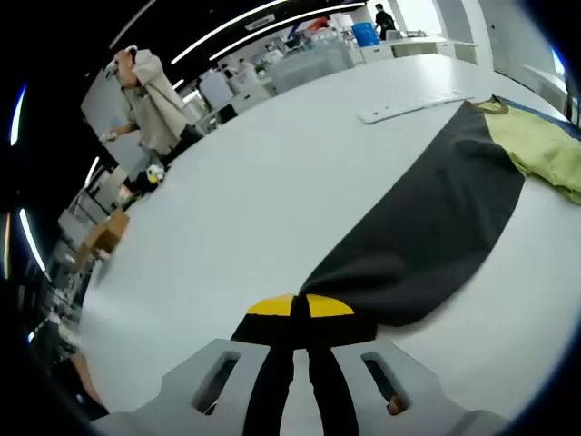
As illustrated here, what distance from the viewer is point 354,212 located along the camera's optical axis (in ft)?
0.630

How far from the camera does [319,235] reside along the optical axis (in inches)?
7.59

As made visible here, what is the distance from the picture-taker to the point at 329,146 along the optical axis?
29.0 cm

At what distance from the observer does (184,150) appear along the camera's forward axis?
995 mm

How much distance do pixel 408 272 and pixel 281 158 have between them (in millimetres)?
272

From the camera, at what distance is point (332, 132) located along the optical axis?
318 mm

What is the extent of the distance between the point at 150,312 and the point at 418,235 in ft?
1.290

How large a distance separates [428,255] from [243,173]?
329mm

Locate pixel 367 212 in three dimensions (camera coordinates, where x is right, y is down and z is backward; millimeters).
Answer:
(69, -2, -185)

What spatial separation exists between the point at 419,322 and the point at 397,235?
7.7 centimetres

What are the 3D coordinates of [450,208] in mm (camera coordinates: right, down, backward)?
(145, -5, -141)

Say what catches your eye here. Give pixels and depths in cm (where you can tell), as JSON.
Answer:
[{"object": "white table", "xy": [272, 181], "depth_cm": 29.3}, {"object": "white strip", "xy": [408, 107], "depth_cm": 27.8}, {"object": "cardboard box", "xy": [104, 231]}, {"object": "person", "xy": [150, 91]}, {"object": "yellow-green garment", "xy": [545, 150]}]

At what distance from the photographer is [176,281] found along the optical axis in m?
0.243

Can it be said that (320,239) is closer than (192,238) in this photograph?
Yes

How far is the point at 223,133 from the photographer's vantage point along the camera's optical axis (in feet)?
2.331

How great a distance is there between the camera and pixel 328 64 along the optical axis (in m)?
0.770

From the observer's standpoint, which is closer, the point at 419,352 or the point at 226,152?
the point at 419,352

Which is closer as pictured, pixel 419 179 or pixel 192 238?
pixel 419 179
